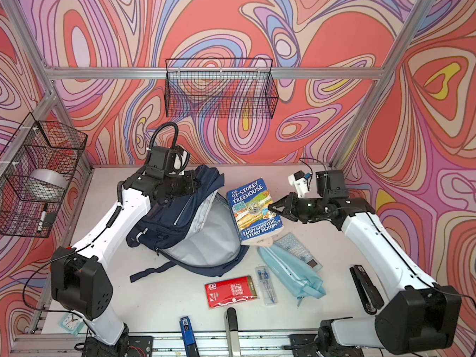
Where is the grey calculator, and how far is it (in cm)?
(289, 241), 96.6 cm
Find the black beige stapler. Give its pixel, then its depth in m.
(233, 328), 0.740 m
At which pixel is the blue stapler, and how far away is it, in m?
(186, 328), 0.748 m
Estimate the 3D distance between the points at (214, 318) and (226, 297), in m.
0.075
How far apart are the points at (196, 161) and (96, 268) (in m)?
0.896
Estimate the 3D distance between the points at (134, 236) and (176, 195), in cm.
26.6
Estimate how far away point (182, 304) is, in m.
0.832
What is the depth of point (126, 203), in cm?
54.4
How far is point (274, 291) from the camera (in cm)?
85.3
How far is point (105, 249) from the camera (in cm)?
46.3
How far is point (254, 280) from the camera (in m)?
0.882
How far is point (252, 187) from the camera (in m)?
0.875
